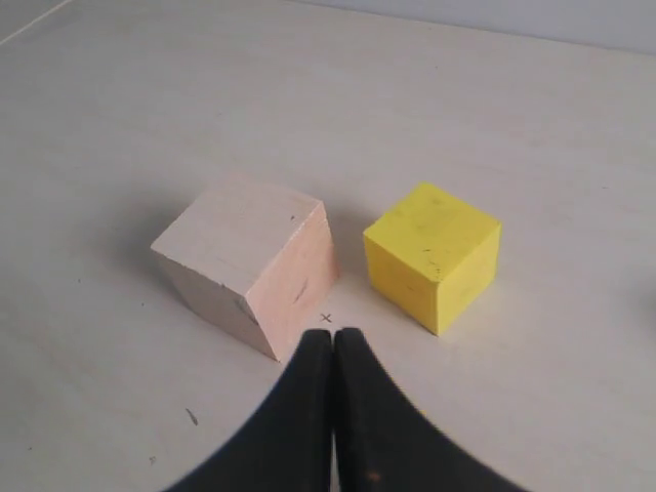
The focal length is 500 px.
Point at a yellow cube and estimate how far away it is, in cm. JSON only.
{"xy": [433, 251], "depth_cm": 30.1}
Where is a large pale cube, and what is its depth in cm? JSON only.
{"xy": [247, 261], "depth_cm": 29.3}
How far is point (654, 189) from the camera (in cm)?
39.2
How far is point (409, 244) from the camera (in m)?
0.307
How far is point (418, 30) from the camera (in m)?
0.575
